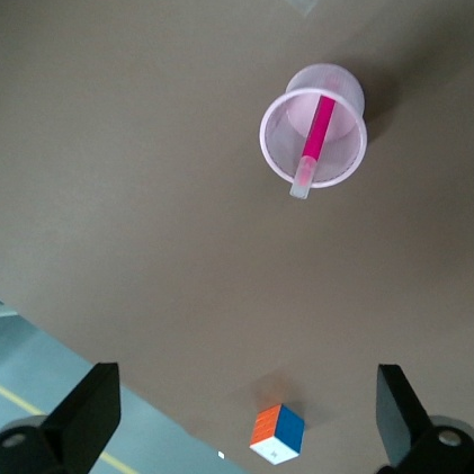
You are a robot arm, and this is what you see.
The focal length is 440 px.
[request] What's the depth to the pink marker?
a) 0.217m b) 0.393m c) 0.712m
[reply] b
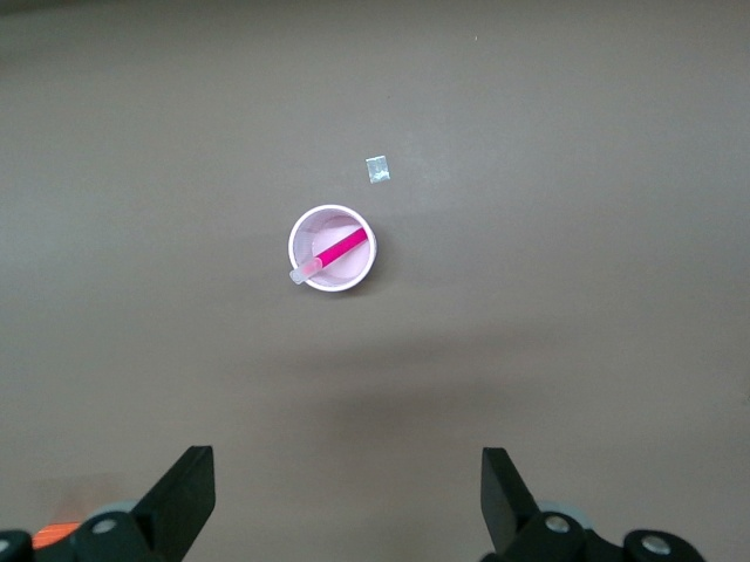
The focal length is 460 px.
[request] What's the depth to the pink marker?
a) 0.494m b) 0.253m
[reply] a
